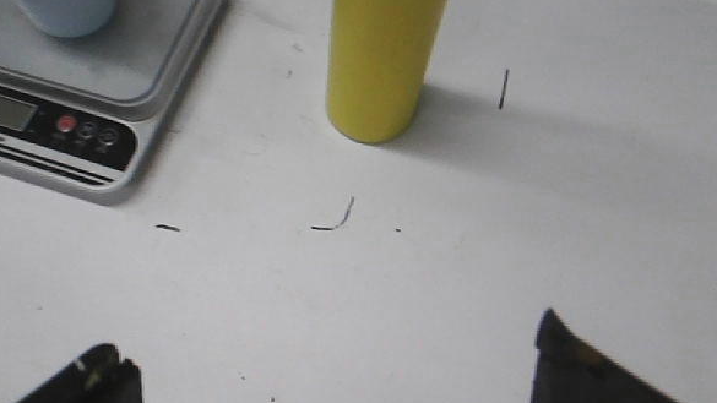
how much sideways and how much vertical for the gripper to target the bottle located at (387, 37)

3.1 centimetres right and 4.7 centimetres up

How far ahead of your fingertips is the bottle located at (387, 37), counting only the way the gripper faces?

about 24.3 centimetres

